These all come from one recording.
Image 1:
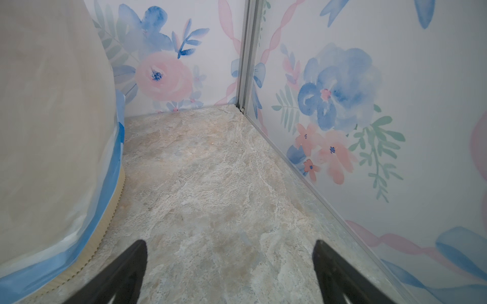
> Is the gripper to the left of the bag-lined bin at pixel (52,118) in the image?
No.
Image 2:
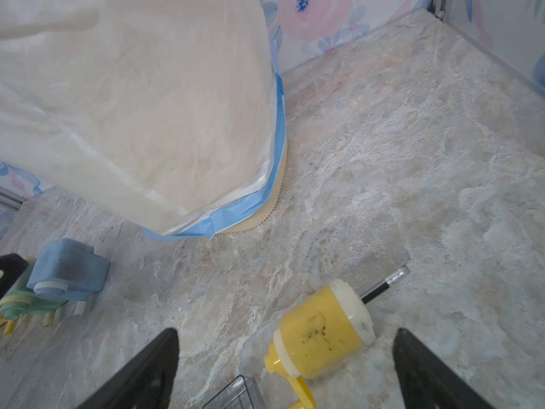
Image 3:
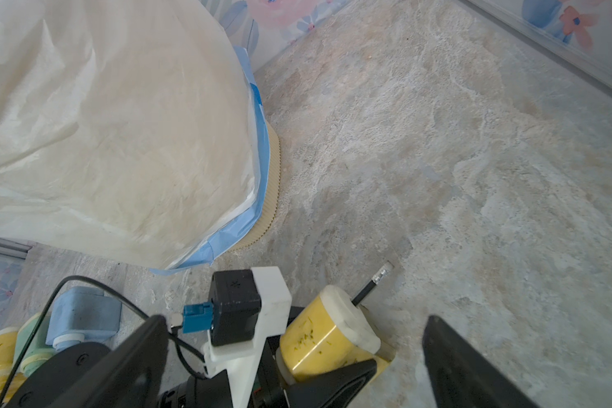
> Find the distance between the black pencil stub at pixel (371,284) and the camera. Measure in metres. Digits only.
0.267
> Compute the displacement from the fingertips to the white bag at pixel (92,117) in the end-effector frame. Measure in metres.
left: 0.138; up: 0.036; forward: 0.115
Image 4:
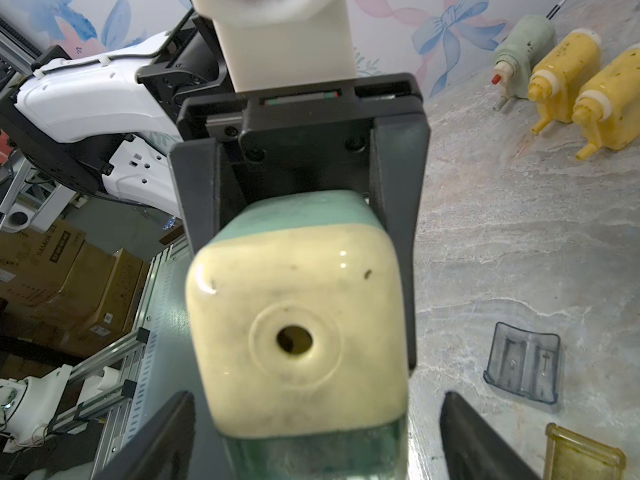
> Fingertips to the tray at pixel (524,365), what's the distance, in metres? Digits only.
0.312
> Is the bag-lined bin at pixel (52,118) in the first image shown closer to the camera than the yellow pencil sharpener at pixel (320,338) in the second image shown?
Yes.
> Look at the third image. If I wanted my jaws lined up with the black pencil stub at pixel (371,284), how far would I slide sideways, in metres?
right: 0.067
